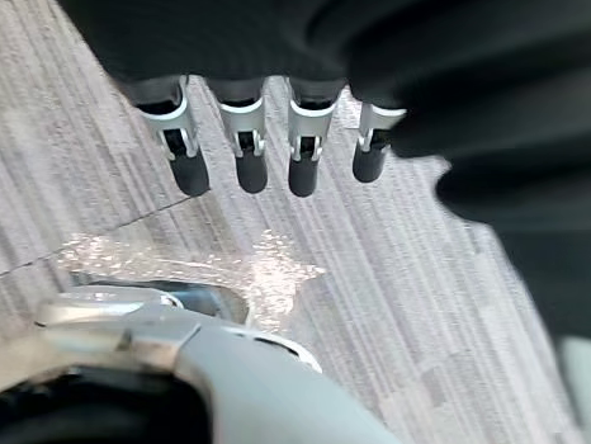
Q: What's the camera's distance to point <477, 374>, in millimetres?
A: 696 millimetres, roughly.
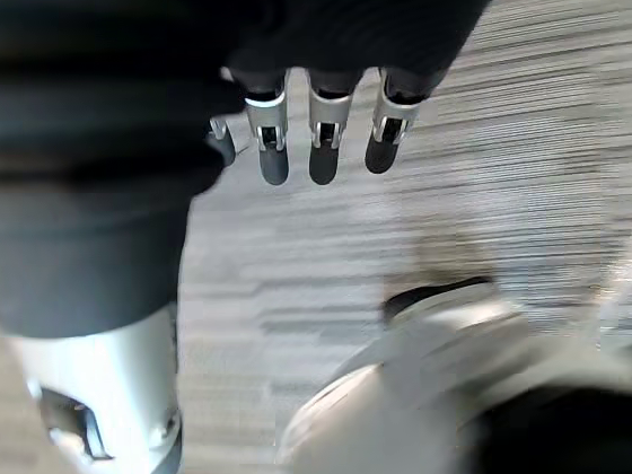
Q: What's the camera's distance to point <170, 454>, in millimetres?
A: 105 millimetres, roughly.
